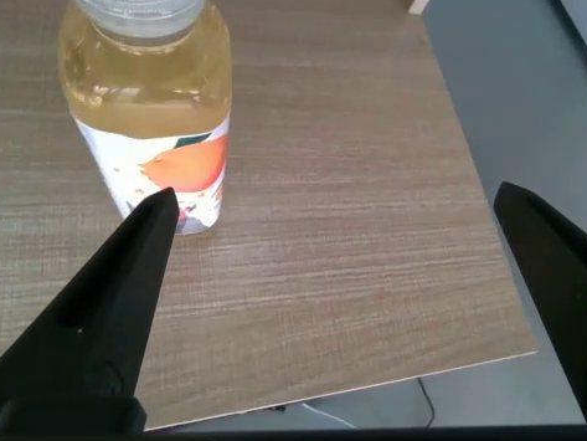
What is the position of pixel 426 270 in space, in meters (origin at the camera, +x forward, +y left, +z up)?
(0.310, -0.103, -0.038)

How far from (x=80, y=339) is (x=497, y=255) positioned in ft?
1.080

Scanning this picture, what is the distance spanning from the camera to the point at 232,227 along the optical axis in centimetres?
28.4

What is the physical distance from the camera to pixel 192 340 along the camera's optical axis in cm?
25.3

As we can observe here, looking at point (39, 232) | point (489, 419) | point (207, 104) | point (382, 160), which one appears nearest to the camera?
point (207, 104)

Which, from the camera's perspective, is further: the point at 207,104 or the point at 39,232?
the point at 39,232

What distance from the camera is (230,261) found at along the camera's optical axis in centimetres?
27.6

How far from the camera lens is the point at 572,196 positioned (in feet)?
4.670

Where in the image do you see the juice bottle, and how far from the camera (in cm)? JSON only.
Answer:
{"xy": [149, 109], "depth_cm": 14.6}

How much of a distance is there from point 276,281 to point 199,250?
5.6 centimetres

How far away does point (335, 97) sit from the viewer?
347mm

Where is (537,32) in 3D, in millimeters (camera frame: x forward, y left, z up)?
(1692, -1053, 807)

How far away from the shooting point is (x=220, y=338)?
10.13 inches

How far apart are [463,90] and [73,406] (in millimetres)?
1662

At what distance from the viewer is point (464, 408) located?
1.067m

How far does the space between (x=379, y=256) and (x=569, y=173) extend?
1517 mm

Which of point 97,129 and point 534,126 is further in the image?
point 534,126

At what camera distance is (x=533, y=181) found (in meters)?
1.418
